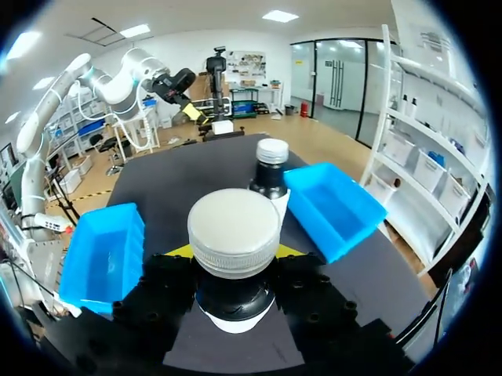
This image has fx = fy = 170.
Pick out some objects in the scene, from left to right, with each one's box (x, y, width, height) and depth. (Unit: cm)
blue plastic bin: [285, 163, 102, 100]; 35.4 cm
red fire extinguisher: [300, 101, 8, 17]; 386.6 cm
white storage box: [365, 173, 32, 34]; 109.5 cm

